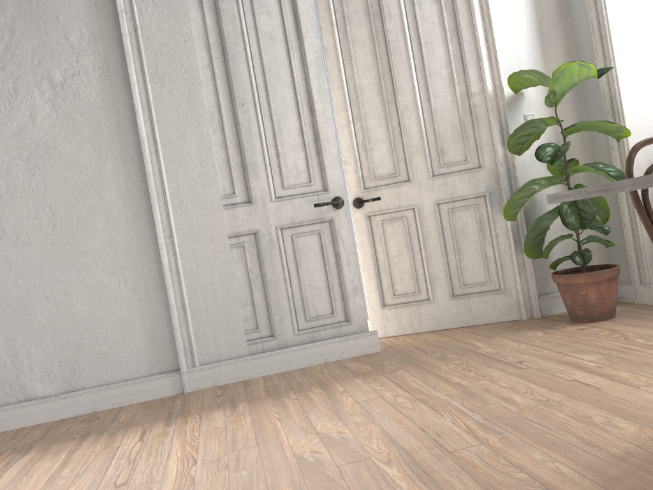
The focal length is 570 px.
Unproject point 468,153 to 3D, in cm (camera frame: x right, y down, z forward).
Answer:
(98, -66, 389)

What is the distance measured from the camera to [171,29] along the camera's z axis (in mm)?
3444

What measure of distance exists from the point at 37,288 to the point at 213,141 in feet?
4.41

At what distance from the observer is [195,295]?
344 cm

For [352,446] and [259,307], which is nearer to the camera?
[352,446]

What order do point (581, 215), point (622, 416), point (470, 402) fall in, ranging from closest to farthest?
point (622, 416)
point (470, 402)
point (581, 215)

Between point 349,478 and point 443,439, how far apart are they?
0.39 metres

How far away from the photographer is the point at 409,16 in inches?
155

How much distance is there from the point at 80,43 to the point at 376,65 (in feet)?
6.32

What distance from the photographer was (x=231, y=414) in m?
2.76

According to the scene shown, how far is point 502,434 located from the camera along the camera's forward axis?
1939 millimetres

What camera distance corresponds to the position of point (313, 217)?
3612mm

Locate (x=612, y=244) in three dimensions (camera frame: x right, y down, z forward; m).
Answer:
(1.80, -0.03, 3.56)

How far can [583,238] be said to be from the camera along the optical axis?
3.95m

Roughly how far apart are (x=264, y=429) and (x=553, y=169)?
2.59 m

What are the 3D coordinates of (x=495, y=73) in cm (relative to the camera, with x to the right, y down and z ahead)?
(114, -119, 382)

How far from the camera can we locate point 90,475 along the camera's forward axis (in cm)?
224

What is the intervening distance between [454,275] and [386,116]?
4.00 feet

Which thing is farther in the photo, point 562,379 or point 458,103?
point 458,103

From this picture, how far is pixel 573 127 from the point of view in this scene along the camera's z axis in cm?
347

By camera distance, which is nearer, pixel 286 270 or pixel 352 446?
pixel 352 446

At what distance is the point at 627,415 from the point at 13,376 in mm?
3115

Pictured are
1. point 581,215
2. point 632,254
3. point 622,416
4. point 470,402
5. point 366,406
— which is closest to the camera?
point 622,416
